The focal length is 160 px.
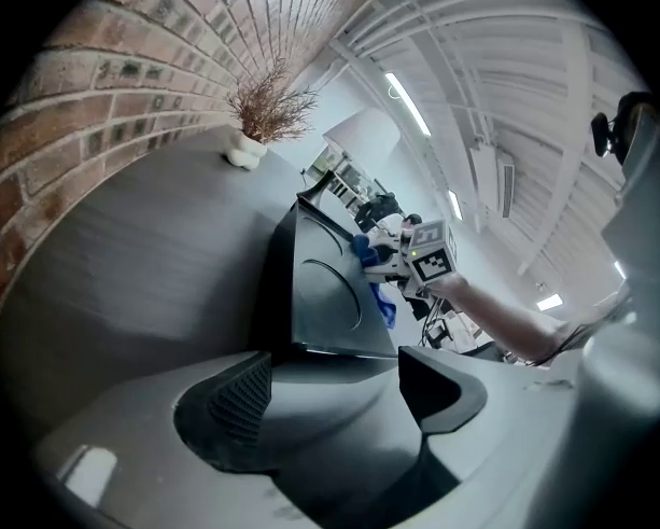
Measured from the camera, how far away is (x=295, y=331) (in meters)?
0.113

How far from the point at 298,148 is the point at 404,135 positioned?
6.852 feet

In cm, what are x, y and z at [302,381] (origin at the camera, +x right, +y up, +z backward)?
(-2.9, -11.9, -14.3)

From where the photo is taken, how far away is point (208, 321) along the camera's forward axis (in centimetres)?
12.7

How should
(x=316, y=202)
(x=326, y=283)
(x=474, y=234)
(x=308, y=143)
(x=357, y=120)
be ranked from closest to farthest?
(x=326, y=283)
(x=357, y=120)
(x=316, y=202)
(x=308, y=143)
(x=474, y=234)

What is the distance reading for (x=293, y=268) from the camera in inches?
5.62

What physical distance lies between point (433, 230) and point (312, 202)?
0.402 meters

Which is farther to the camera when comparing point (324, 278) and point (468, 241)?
point (468, 241)

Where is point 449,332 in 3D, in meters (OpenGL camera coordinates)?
(1.116, -0.636, -1.252)

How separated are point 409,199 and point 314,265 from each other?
451.2 centimetres

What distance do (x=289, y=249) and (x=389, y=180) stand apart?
4102 millimetres

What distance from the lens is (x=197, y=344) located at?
0.108m

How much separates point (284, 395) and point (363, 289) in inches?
6.12

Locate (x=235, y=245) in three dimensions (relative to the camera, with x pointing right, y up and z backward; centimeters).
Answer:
(-13.4, 2.7, -21.0)

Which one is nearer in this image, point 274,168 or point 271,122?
point 271,122

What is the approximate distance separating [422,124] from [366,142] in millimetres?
2656

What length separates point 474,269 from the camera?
3.147 m

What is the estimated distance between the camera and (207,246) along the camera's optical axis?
0.573 ft

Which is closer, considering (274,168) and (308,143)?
(274,168)

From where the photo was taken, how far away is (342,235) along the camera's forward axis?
309 millimetres

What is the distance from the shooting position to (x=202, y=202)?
0.209 m

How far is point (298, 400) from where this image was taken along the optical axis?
5.19 inches

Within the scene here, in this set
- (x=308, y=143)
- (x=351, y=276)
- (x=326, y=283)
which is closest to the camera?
(x=326, y=283)
